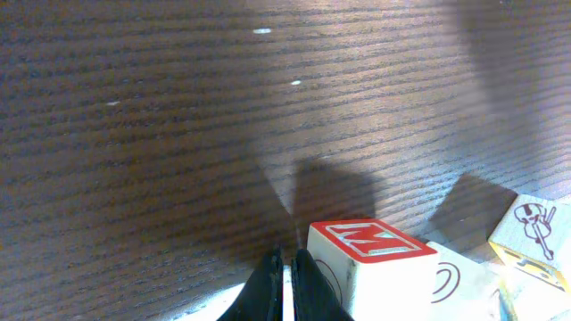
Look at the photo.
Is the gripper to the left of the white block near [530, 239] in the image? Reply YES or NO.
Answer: YES.
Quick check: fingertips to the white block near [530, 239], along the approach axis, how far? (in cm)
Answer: 3.4 cm.
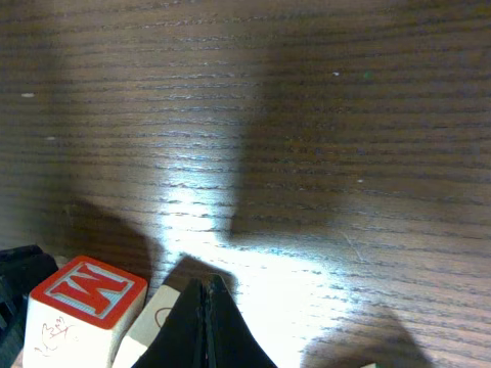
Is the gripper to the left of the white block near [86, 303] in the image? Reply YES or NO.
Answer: NO.
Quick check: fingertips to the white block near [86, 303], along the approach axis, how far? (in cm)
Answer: 0.9 cm.
